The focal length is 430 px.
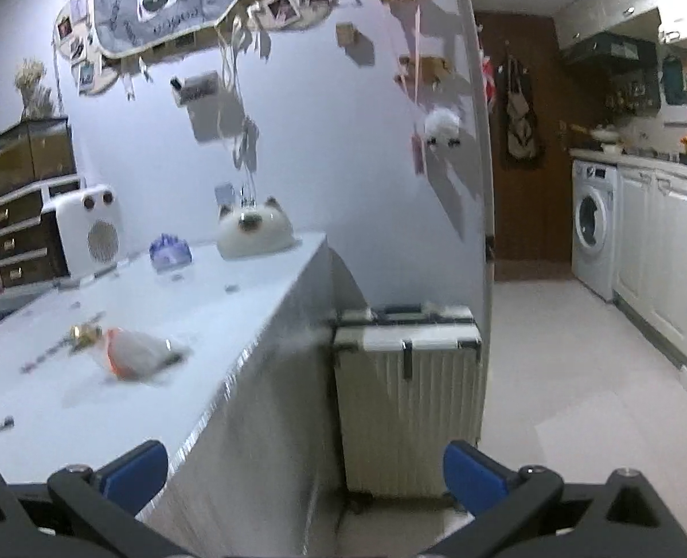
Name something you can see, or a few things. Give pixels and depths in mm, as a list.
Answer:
- ribbed suitcase (408, 393): 955 mm

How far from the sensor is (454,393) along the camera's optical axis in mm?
941

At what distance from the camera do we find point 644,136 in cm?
227.9

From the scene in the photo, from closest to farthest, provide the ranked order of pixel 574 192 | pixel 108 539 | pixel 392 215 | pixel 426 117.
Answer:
pixel 108 539 → pixel 426 117 → pixel 392 215 → pixel 574 192

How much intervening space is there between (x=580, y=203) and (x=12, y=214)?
2986mm

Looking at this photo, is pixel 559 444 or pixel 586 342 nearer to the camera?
pixel 559 444

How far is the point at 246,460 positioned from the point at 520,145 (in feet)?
9.938

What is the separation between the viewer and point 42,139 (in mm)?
961

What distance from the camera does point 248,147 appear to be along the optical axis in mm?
1067

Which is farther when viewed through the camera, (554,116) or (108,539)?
(554,116)

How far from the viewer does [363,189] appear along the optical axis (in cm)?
106.4

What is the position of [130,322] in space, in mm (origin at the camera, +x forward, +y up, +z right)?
(631, -62, -345)

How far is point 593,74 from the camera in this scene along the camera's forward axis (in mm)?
2568

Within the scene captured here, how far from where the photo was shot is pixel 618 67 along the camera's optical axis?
2187 mm

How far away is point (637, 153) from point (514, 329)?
1.426 m

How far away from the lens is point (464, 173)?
101.6 cm

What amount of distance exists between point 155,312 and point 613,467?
1.379 m

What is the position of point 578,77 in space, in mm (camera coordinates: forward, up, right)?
(2611, 1574, 1774)
